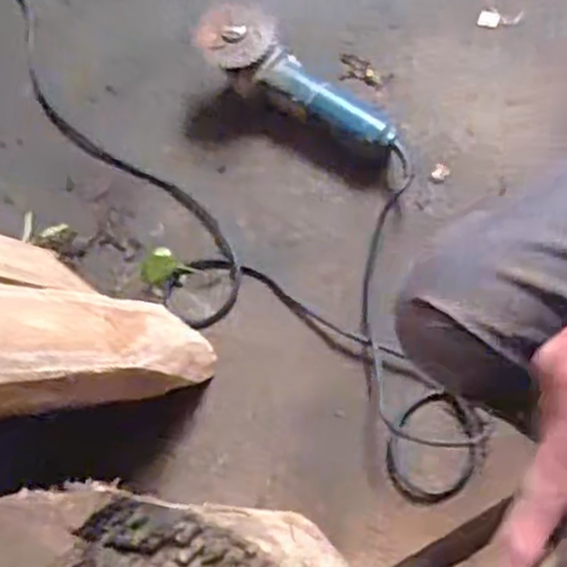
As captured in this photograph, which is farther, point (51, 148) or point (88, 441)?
point (51, 148)

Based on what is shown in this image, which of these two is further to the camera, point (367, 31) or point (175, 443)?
point (367, 31)

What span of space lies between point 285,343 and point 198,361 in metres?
0.112

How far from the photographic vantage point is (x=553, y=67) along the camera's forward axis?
100.9 cm

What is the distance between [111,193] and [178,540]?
0.599 metres

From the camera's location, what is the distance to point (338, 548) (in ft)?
2.641

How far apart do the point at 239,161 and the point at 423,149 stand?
0.230m

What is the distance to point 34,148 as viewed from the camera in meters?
1.065

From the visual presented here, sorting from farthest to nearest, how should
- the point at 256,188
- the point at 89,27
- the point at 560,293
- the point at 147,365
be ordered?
the point at 89,27 > the point at 256,188 > the point at 147,365 > the point at 560,293

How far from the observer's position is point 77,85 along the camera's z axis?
113.3cm

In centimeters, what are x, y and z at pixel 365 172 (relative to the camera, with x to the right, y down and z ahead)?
(10.0, -13.5, 95.1)

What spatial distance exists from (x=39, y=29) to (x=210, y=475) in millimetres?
676

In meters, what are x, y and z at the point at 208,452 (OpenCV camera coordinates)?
(-0.081, 0.187, 0.886)

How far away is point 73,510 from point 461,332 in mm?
251

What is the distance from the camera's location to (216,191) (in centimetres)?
98.8

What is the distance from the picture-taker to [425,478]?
2.697 feet

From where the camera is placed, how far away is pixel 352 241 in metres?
0.935

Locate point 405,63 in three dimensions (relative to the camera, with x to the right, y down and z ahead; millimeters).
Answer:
(160, -289, 1019)

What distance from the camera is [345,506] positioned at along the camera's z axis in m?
0.846

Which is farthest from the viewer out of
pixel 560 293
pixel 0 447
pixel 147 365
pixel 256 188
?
pixel 256 188

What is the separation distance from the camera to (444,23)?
1028 mm

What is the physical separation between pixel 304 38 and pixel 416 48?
0.149 meters
